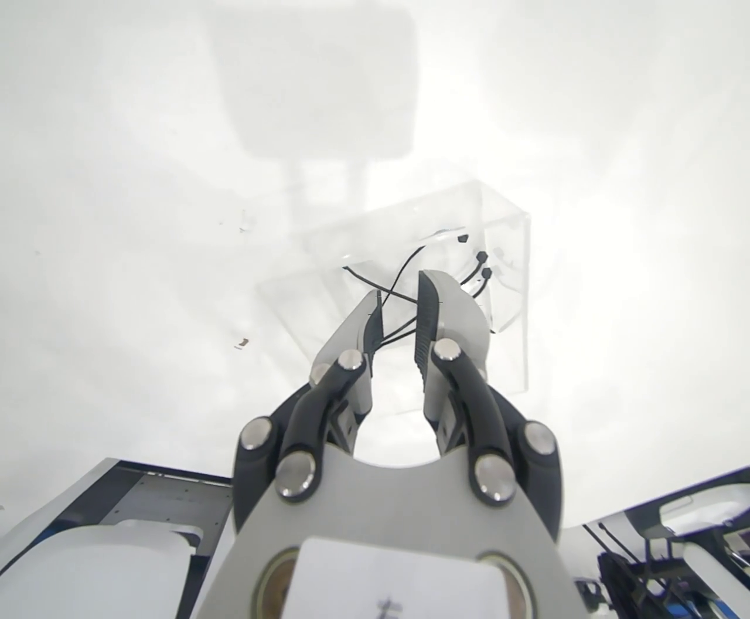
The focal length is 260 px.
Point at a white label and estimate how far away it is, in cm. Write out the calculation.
Pixel: (340, 579)
Endpoints: (292, 578), (503, 578)
Span in pixels = 503 − 292 = 211 px
Real span ≈ 3.3 cm
Distance from the camera = focal length × real span / span in pixels = 260 × 3.3 / 211 = 4.1 cm
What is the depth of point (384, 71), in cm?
9.3
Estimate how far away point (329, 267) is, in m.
0.135
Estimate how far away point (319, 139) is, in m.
0.103
